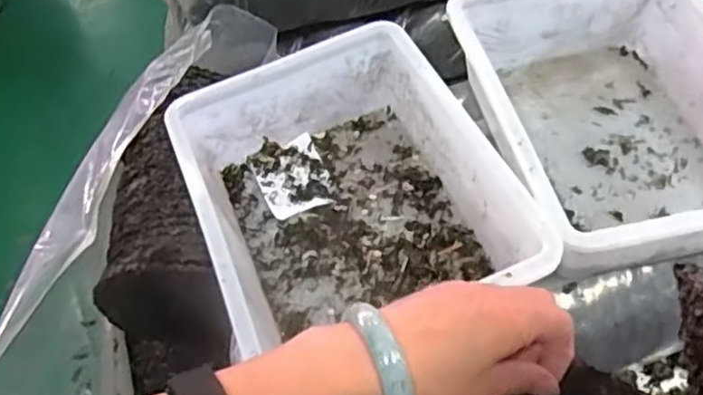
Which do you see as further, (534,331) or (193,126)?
(193,126)

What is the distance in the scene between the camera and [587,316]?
687 millimetres

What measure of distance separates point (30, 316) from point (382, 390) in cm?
51.9

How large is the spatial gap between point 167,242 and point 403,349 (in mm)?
466

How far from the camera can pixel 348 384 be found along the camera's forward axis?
345mm

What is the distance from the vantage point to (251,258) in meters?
0.724

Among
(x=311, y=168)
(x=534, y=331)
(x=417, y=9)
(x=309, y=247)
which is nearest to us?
(x=534, y=331)

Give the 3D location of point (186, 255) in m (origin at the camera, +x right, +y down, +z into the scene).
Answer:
(-0.184, 0.065, 0.757)

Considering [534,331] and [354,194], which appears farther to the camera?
[354,194]

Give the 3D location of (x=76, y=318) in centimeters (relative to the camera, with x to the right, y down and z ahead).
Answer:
(-34.1, 15.0, 84.3)

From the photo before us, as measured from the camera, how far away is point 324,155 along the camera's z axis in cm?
80.5

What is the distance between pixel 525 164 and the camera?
2.071ft

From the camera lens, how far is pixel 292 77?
772mm

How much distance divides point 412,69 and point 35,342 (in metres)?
0.509

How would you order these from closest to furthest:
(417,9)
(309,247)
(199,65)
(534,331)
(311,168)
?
(534,331) → (309,247) → (311,168) → (199,65) → (417,9)

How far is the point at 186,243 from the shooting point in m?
0.768

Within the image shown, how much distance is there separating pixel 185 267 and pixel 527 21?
502 millimetres

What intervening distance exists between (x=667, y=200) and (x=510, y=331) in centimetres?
43.9

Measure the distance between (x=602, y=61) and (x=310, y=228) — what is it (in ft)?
1.434

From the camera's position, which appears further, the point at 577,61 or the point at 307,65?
the point at 577,61

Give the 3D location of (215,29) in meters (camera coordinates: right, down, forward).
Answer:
(-0.200, -0.247, 0.998)

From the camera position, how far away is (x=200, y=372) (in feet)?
1.160

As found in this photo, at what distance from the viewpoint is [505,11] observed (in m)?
0.815
